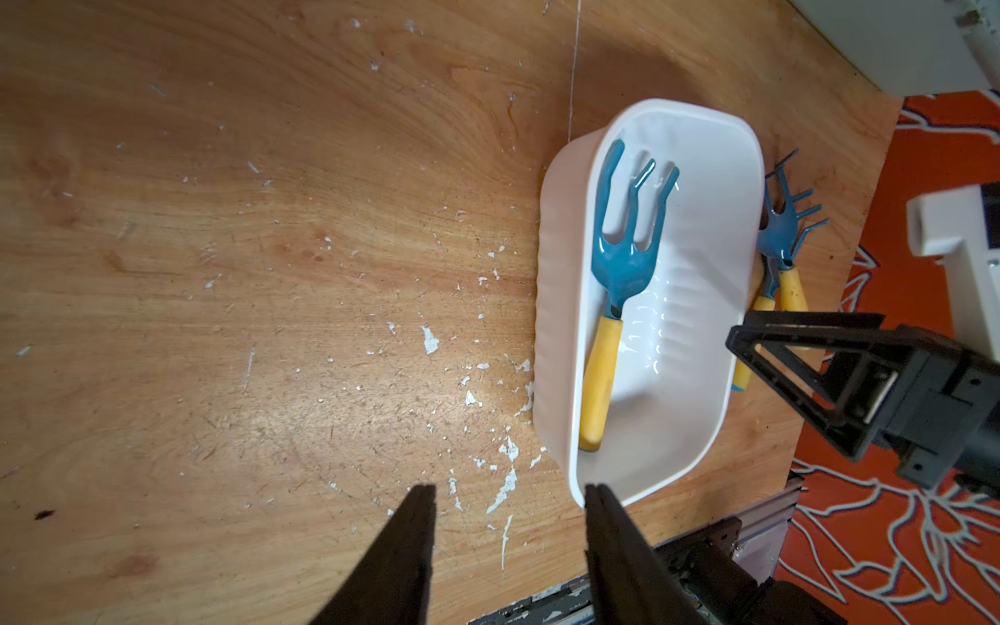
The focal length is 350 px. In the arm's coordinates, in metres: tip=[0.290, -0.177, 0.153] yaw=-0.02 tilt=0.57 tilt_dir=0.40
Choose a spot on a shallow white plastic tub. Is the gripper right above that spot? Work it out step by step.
Shallow white plastic tub: at (675, 359)
Where the gripper would land: (390, 341)
Error right in the image ≈ 0.237 m
Error up in the image ≈ -0.051 m
Image right, in the arm's axes = (cos(yaw), sin(yaw)) = (cos(-0.02), sin(-0.02)) = (1.000, -0.020)
Image up, in the arm's axes = (-sin(yaw), cos(yaw)) = (0.020, 1.000)
Move = error right × image right + error up × image up = 0.237 × (1.000, -0.020) + (-0.051) × (0.020, 1.000) = (0.236, -0.056) m
Goal = tip + move = (0.290, -0.177) + (0.236, -0.056) = (0.526, -0.233) m
Length of the move = √(0.236² + (-0.056)²) = 0.243 m
Lined up (within 0.02 m)? 0.243 ≥ 0.02, so no
